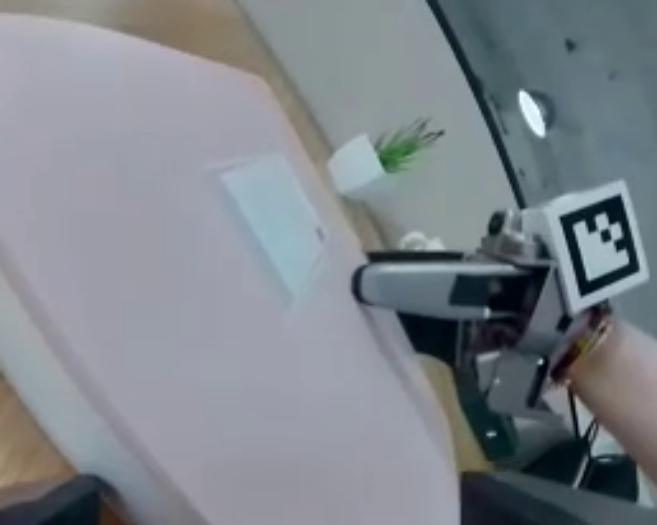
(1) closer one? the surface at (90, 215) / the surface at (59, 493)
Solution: the surface at (59, 493)
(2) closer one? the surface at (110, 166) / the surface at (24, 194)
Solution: the surface at (24, 194)
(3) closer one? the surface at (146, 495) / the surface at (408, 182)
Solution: the surface at (146, 495)
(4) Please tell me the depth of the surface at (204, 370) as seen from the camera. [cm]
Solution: roughly 9.7 cm
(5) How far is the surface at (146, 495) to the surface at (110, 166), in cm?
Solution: roughly 8.7 cm
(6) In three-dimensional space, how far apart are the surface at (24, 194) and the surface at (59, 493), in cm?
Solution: roughly 6.1 cm
